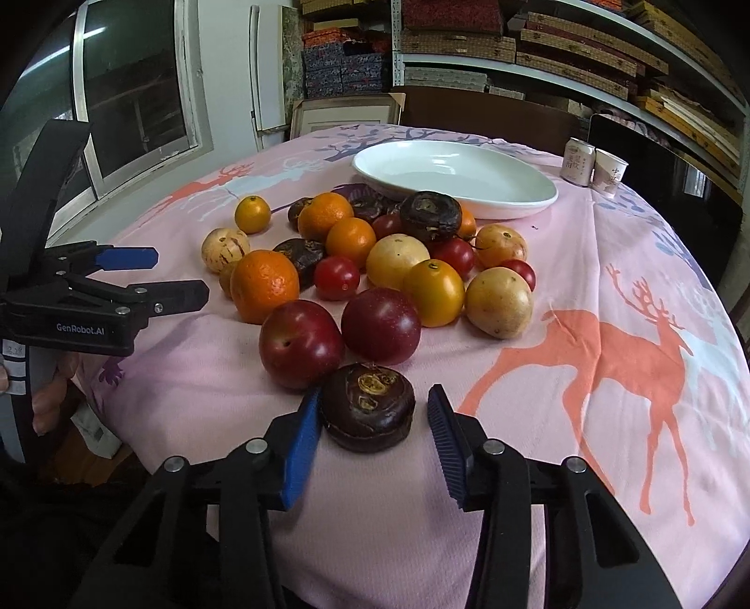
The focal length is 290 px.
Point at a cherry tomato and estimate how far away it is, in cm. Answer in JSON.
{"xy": [336, 277], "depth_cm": 17.5}
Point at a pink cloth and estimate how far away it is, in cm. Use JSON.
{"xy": [586, 445], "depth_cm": 10.3}
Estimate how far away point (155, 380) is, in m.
0.12
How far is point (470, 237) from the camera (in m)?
0.22
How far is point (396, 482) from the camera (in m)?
0.10
